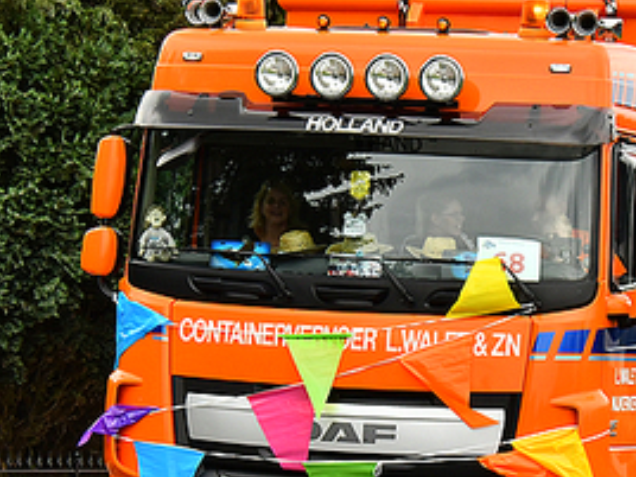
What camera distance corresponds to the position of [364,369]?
1079 cm

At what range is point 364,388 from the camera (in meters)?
10.8

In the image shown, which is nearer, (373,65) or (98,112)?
(373,65)

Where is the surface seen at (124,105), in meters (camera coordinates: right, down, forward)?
(-2.05, -1.41, 24.12)

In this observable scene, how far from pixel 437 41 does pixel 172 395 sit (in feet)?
7.31

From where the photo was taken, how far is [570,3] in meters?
13.5

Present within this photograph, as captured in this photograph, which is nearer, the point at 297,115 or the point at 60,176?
the point at 297,115

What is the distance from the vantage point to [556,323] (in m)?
10.8

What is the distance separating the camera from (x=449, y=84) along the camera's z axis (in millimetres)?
11141

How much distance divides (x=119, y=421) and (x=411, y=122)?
208 centimetres

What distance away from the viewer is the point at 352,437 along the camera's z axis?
10839mm

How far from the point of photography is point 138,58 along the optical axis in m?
24.7

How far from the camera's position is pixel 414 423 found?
10.8 m

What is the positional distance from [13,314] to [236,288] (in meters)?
12.2

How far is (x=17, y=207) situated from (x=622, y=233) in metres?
12.5

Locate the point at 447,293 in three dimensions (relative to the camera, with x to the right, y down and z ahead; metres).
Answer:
(0.62, 0.26, 10.82)

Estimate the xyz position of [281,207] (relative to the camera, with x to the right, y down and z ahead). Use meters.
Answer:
(-0.18, -0.15, 11.22)

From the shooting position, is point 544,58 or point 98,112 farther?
point 98,112

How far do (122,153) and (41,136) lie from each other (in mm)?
12103

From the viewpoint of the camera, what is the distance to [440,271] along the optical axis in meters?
10.9

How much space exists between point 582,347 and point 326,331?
4.09 feet
